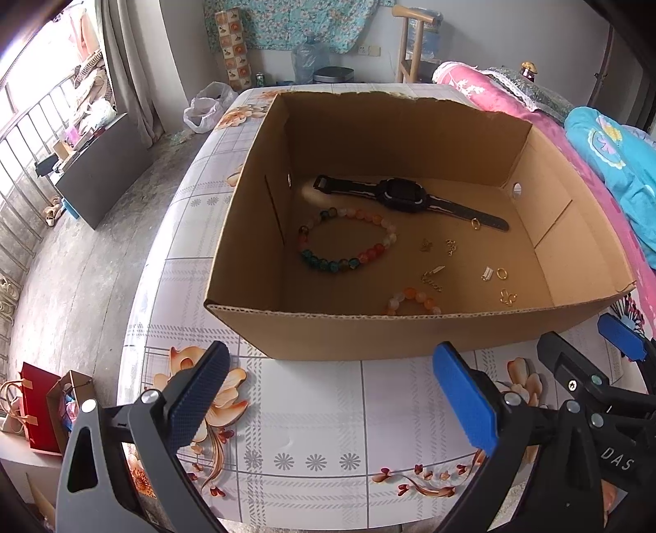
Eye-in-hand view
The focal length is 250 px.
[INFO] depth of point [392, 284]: 21 cm
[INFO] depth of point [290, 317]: 9 cm
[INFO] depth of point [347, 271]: 22 cm
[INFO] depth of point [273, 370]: 18 cm
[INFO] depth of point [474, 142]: 22 cm
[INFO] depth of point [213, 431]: 16 cm
